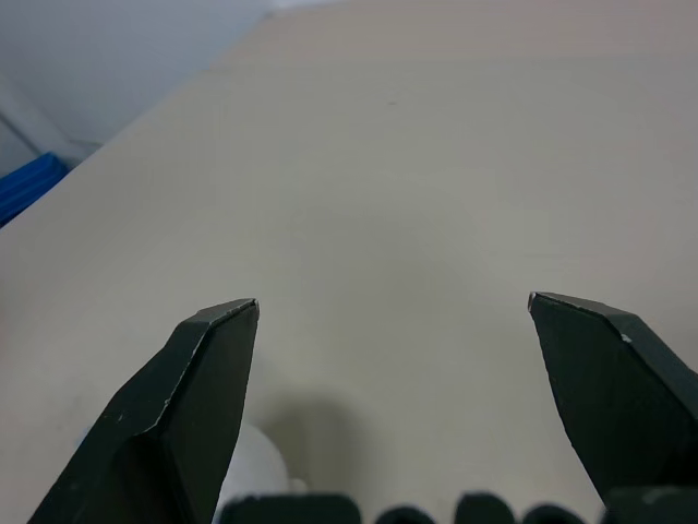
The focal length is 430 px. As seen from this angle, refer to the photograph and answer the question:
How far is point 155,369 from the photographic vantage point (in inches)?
2.64

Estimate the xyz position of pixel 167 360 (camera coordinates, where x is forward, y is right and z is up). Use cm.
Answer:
(6.9, -2.8, -1.6)

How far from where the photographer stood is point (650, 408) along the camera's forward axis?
0.213 ft

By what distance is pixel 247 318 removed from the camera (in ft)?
0.31

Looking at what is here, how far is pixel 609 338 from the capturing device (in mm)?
74

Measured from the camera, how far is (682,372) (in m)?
0.07

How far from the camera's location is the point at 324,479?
0.568ft

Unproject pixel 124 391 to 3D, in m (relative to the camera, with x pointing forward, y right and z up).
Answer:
(0.063, -0.032, -0.019)

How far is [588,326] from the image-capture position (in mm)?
80

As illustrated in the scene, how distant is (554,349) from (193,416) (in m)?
0.07

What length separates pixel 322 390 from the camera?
199mm

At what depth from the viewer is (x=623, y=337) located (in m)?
0.07

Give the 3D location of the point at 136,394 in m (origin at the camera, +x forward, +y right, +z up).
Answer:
(0.063, -0.030, -0.020)
